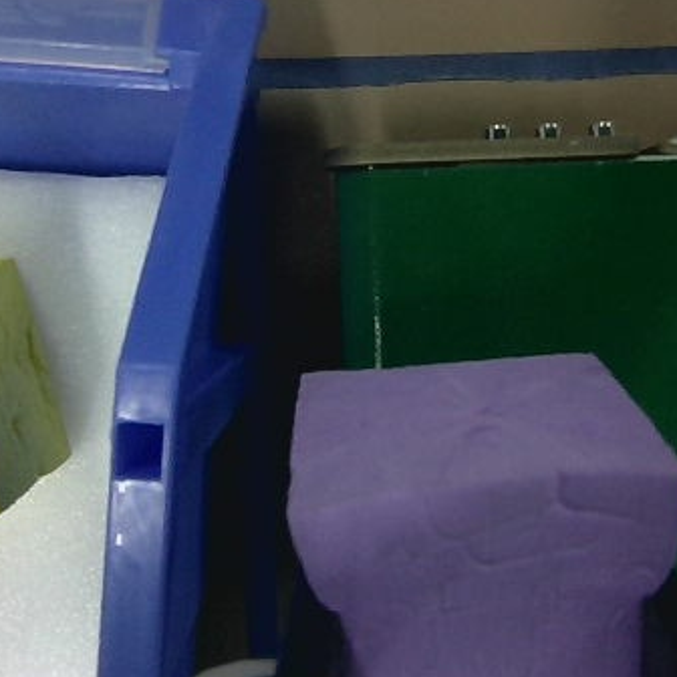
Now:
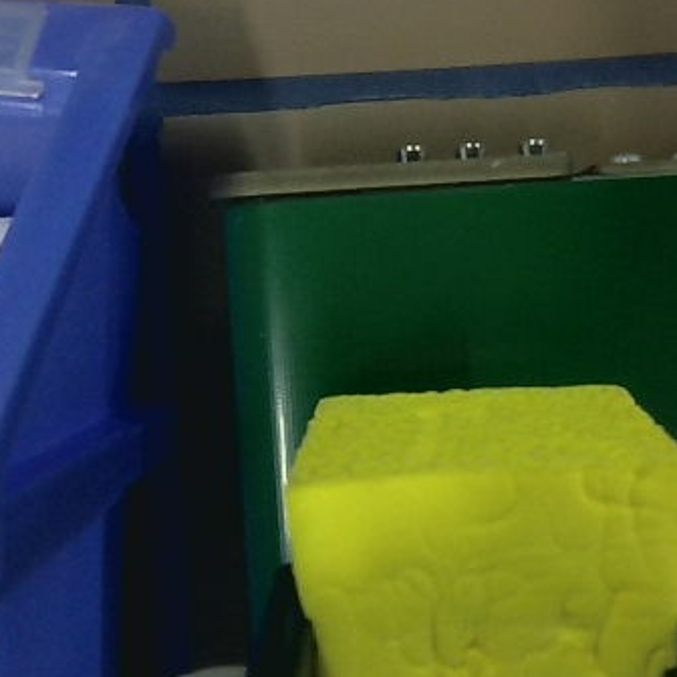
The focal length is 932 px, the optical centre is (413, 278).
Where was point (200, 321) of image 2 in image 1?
[287, 274]
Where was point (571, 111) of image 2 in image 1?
[621, 95]
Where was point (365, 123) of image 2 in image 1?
[438, 101]
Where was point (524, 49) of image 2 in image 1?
[581, 38]
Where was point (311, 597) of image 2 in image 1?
moved
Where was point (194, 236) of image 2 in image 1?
[283, 198]
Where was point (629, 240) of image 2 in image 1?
out of view
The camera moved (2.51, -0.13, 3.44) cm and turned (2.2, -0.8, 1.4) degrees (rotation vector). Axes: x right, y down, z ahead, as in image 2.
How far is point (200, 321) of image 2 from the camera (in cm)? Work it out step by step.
In image 1: (287, 274)
Lens distortion: small
Corrected for the turn = (287, 274) rotated by (-2.2, 0.8, -1.4) degrees = (301, 313)
Disparity in x = 301 − 200 = 101 px
Pixels from centre = 301 − 413 = -112 px
Depth = (focal length × move right − pixels from centre × move ahead) ÷ disparity = (932 × 2.51 − (-112) × 3.44) ÷ 101 = (2339.32 − (-385.28)) ÷ 101 = 2724.6 ÷ 101 = 27.0 cm
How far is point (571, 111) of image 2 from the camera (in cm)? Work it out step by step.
In image 1: (621, 95)
Lens distortion: small
Corrected for the turn = (621, 95) rotated by (-2.2, 0.8, -1.4) degrees = (629, 126)
Disparity in x = 629 − 571 = 58 px
Pixels from centre = 629 − 413 = 216 px
Depth = (focal length × move right − pixels from centre × move ahead) ÷ disparity = (932 × 2.51 − 216 × 3.44) ÷ 58 = (2339.32 − 743.04) ÷ 58 = 1596.28 ÷ 58 = 27.5 cm
